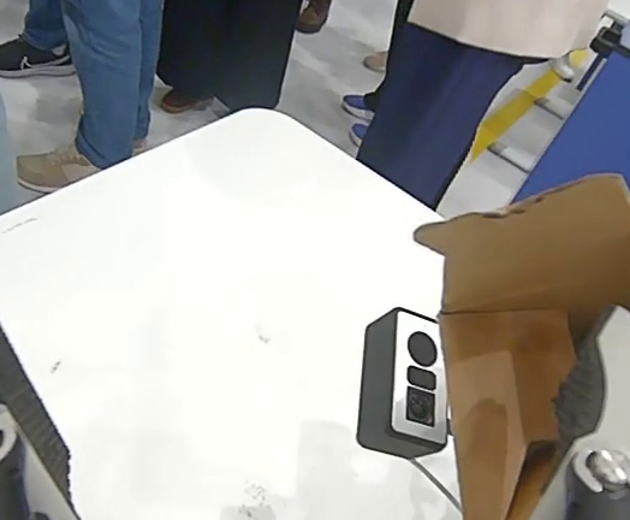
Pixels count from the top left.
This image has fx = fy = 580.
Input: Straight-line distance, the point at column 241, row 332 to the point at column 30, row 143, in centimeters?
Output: 133.2
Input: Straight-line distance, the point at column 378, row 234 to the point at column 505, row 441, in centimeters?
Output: 46.8
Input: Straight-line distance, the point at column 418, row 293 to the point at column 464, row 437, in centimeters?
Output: 41.5
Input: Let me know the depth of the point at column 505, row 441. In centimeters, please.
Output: 15.2
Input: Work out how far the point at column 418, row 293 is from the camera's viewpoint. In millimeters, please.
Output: 567
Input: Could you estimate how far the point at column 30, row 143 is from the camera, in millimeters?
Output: 1533
